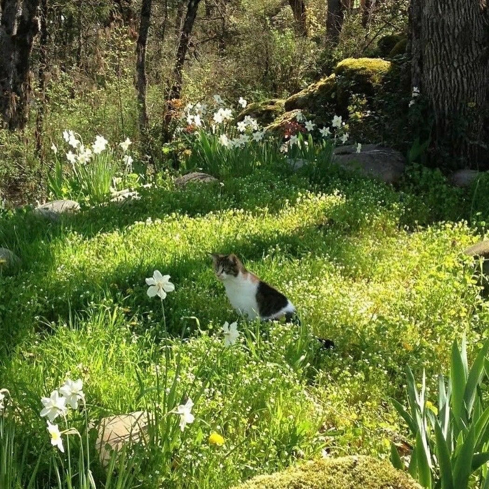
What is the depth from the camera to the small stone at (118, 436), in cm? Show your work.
Edges: (97, 451), (147, 412)
Physical size parallel to the image plane ~ 26.1 cm
Apparent size = sqrt((147 - 97)**2 + (451 - 412)**2) = 63 px
Focal length ~ 640 px
Distance from the camera = focal length * physical size / apparent size = 640 * 26.1 / 63 = 265.1 cm
